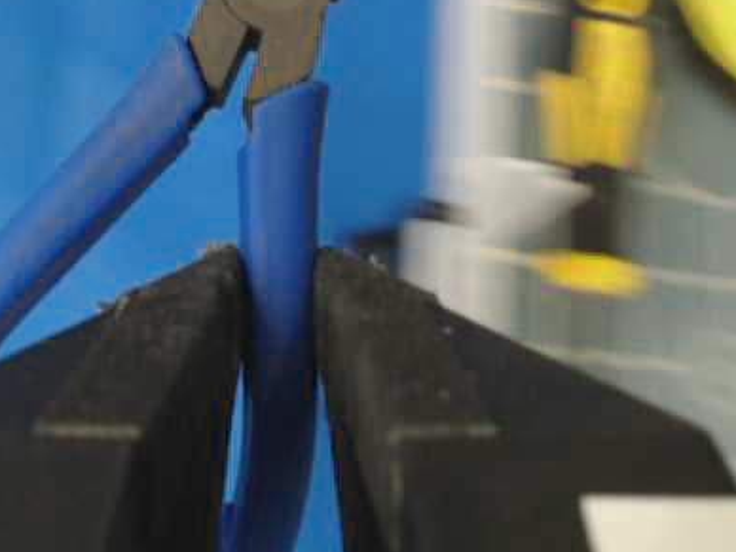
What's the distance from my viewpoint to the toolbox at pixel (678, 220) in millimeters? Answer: 336
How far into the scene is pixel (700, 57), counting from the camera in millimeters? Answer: 348
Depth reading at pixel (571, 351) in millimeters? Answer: 328
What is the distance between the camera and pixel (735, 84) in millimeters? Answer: 347
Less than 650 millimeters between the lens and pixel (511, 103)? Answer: yes
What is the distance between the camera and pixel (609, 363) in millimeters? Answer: 328
